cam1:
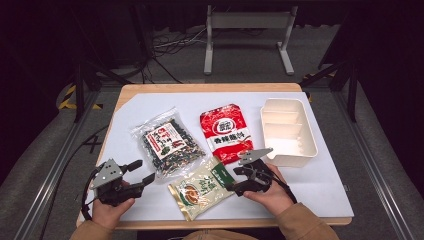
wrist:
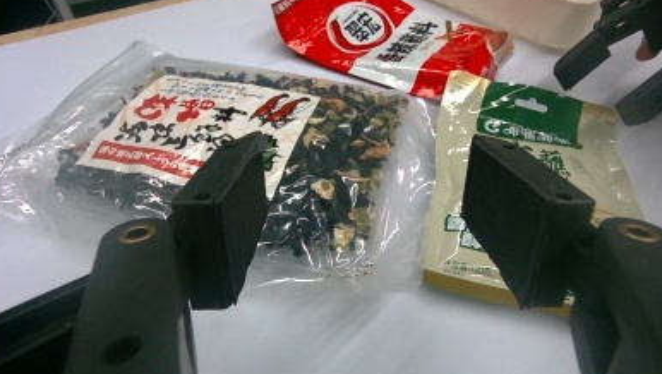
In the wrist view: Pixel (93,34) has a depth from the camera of 0.363 m.
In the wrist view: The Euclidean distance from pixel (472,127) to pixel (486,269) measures 0.118 m.
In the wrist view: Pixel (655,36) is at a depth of 0.255 m.
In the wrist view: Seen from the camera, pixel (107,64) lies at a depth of 0.299 m.
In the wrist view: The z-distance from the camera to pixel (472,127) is 0.265 m.
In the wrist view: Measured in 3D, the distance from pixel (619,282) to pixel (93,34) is 0.443 m.
